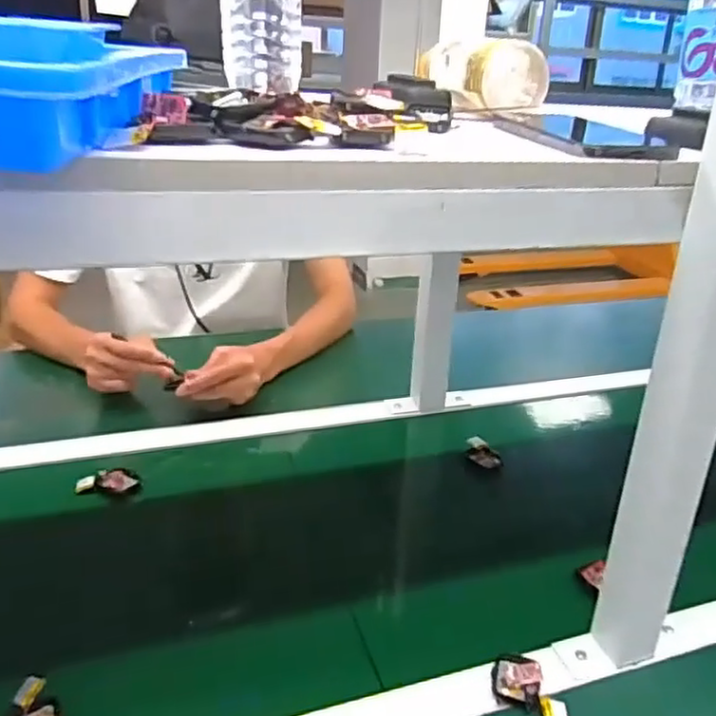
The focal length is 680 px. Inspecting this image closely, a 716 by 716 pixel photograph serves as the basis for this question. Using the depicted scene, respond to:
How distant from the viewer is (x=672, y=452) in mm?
490

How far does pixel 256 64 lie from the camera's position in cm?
57.4

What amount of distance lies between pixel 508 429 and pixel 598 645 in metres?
0.36

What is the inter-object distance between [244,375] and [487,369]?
751mm

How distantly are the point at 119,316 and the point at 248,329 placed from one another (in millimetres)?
207

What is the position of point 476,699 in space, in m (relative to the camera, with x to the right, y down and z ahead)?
(0.095, 0.265, 0.545)

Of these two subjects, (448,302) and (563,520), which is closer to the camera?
(563,520)

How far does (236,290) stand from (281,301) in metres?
0.09

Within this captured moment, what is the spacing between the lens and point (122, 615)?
78.9 cm

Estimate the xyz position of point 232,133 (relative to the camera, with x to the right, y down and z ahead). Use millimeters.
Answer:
(-68, -125, 375)

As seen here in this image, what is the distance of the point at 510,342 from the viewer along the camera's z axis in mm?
1448

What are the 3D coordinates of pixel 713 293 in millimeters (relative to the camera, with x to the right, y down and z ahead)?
(235, -43, 433)

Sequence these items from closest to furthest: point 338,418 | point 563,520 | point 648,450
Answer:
point 648,450 < point 563,520 < point 338,418

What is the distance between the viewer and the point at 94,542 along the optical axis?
2.544 ft

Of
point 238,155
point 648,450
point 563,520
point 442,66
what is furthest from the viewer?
point 563,520

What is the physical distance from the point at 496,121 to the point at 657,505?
0.33m

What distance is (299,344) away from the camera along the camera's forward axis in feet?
3.36

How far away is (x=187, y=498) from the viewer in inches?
32.16

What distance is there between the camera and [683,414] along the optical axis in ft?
1.55

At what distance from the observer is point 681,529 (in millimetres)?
518

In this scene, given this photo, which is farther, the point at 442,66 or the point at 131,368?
the point at 131,368

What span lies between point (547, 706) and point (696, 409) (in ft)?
0.83

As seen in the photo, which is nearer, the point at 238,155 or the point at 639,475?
the point at 238,155
